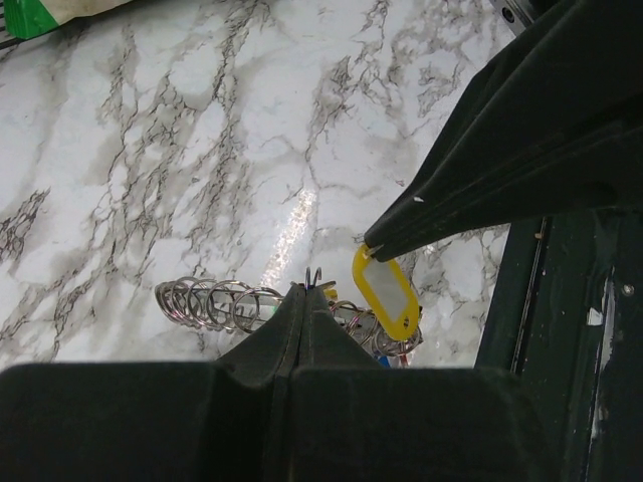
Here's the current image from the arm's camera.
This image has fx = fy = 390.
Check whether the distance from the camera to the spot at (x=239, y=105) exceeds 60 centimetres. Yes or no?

No.

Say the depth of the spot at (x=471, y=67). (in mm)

422 millimetres.

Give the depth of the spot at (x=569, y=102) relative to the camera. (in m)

0.080 metres.

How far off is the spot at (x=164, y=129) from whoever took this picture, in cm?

35.4 centimetres.

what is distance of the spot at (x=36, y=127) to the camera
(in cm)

34.1 centimetres.

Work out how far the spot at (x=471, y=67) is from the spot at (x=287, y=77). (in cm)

20.0 centimetres.

